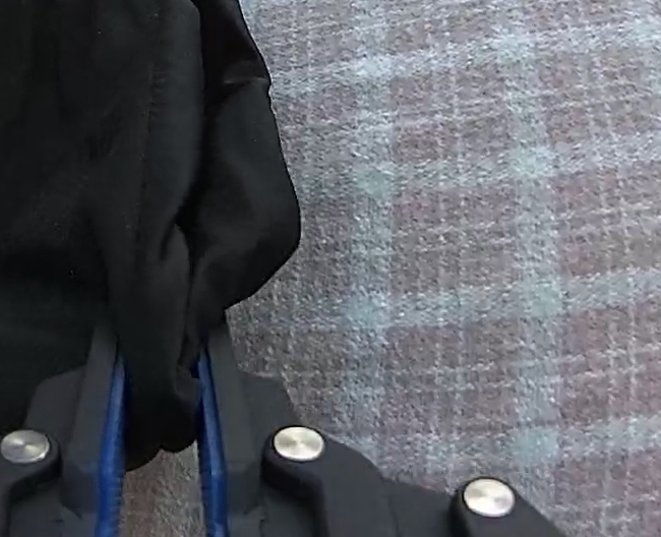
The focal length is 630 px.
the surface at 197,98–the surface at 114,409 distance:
0.089 metres
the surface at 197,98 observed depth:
0.148 metres
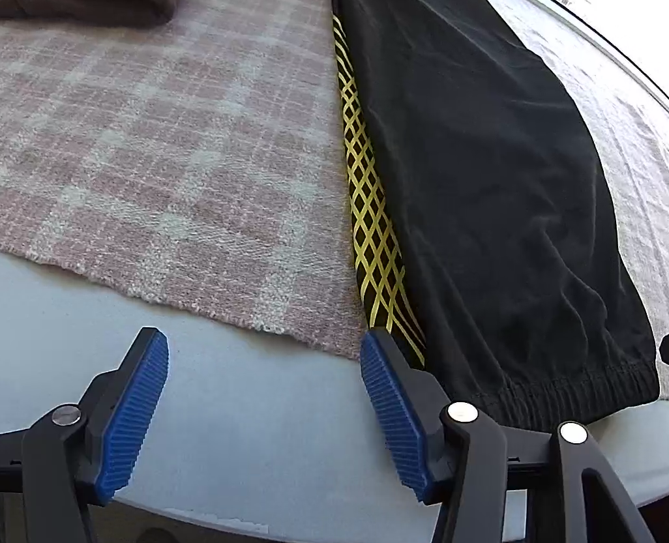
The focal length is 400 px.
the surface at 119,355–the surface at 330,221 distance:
0.109 metres
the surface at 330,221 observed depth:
0.186 metres
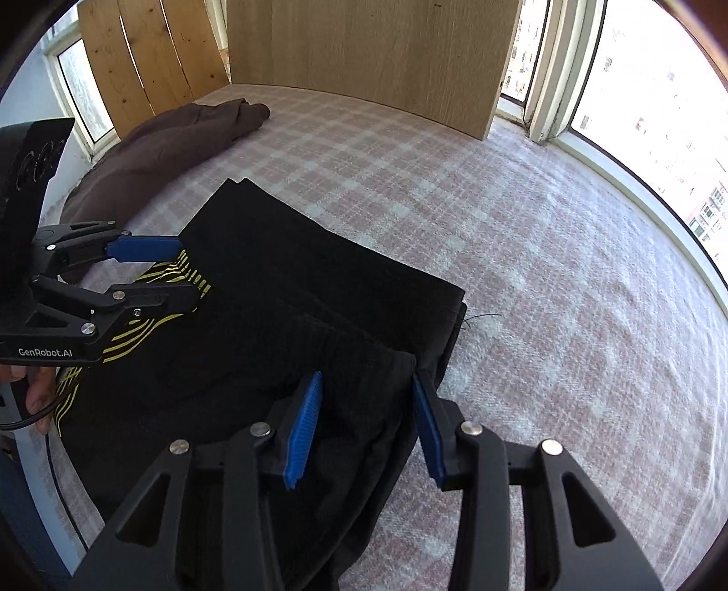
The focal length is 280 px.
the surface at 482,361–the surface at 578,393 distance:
0.073 metres
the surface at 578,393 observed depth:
0.133 metres
